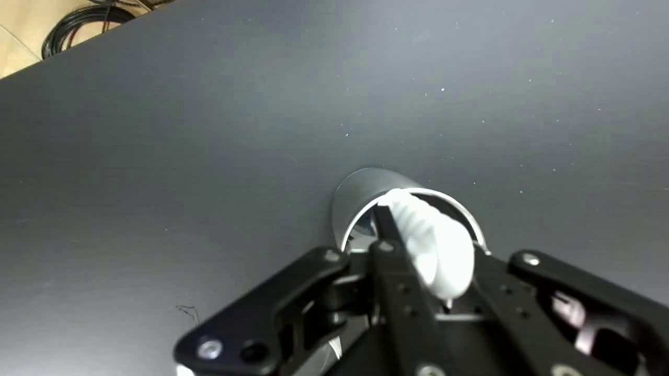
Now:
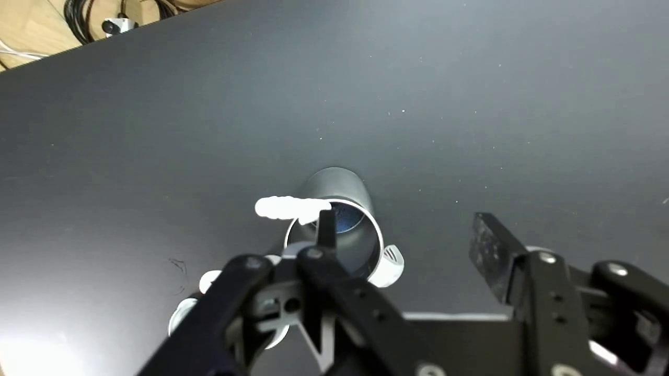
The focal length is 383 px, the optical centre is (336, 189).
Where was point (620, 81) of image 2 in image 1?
out of view
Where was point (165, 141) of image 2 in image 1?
[158, 161]
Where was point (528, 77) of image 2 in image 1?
[587, 30]
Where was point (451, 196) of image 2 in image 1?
[514, 186]
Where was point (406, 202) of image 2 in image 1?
[459, 200]
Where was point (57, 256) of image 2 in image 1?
[37, 319]
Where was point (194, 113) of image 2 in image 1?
[190, 122]
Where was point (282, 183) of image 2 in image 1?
[307, 194]
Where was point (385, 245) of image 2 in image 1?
hidden
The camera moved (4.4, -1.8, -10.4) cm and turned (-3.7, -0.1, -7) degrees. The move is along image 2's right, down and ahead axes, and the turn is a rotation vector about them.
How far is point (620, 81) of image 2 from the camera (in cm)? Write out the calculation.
Same point in image 1: out of view, so can't triangulate
Estimated depth ~ 53.1 cm
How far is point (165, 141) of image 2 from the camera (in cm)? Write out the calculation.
Same point in image 1: (158, 161)
Lens distortion: small
Without the rotation = (158, 161) rotated by (3.7, 0.1, 7) degrees = (164, 114)
Parallax in y = 114 - 141 = -27 px
Pixels from centre = 114 - 189 = -75 px
Depth = (focal length * move down - pixels from centre * move ahead) / parallax = (383 * (-1.8) - (-75) * (-10.4)) / (-27) = (-689.4 - 780) / (-27) = -1469.4 / (-27) = 54.4 cm
